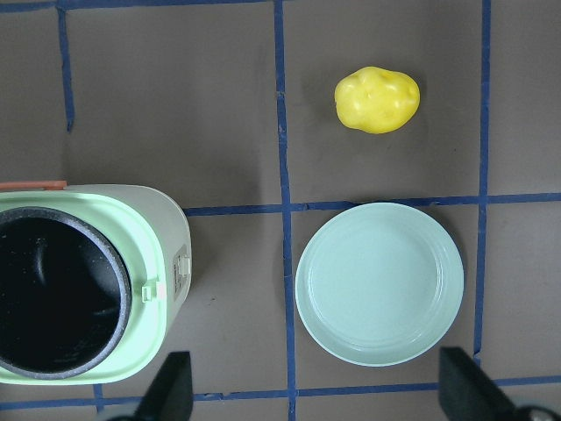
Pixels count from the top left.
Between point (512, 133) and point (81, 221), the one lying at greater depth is point (512, 133).
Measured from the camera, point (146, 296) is 314 millimeters away.
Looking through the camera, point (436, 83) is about 473 millimeters away.
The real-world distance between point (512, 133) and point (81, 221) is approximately 471 millimeters.
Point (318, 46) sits 465 millimeters from the camera.
